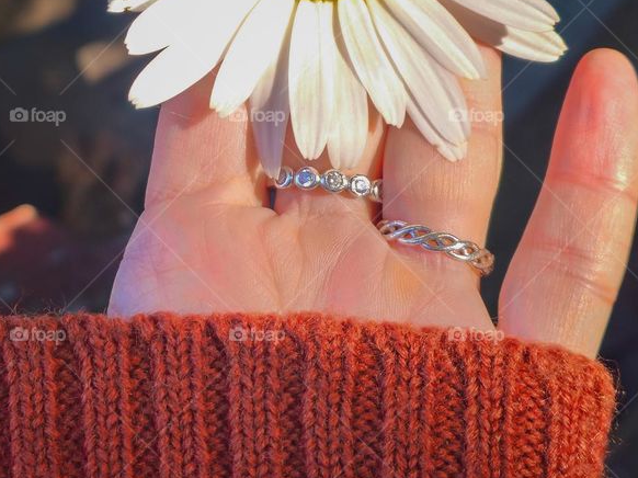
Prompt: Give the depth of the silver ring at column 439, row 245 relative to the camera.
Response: Roughly 9.1 inches.

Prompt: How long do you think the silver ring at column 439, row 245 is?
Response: Roughly 0.8 inches.

